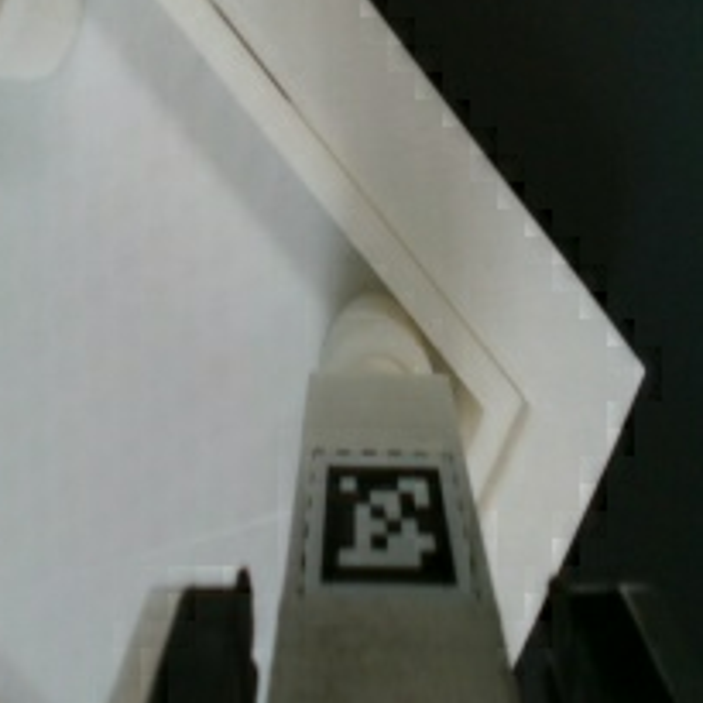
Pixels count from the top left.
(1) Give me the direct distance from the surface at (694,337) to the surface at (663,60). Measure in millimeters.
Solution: approx 46 mm
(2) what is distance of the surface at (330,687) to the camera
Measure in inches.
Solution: Somewhere near 2.7 in.
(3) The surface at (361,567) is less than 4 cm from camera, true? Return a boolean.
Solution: False
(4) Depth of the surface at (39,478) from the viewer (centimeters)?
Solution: 16.0 cm, roughly.
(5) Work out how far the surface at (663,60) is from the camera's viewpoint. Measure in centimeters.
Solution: Roughly 14.7 cm from the viewpoint.
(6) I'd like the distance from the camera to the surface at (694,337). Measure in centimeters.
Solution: It's about 15.5 cm away.
